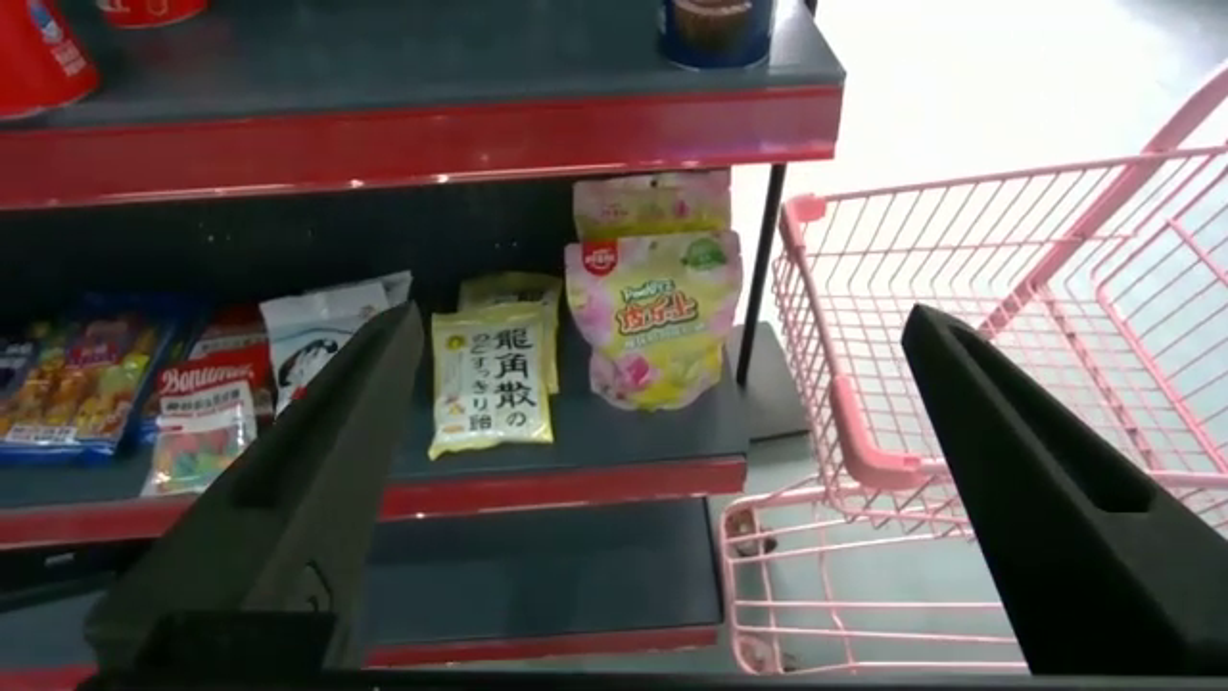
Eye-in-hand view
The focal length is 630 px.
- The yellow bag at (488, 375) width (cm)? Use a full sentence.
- Edge to edge, the yellow bag at (488, 375) spans 12.2 cm.
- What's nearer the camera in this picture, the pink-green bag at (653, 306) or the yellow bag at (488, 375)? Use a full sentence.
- The nearer to the camera, of the pink-green bag at (653, 306) and the yellow bag at (488, 375), is the pink-green bag.
